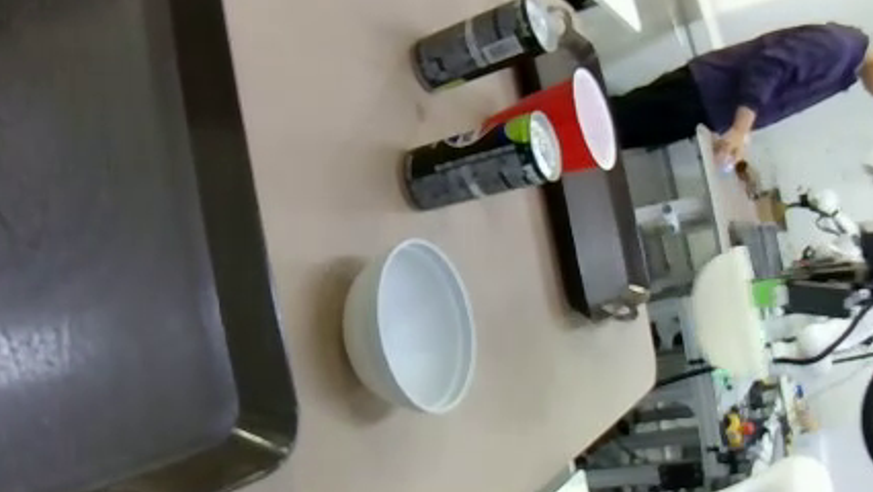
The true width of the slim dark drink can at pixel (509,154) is 4.7 cm.
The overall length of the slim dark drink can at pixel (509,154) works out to 12.0 cm.
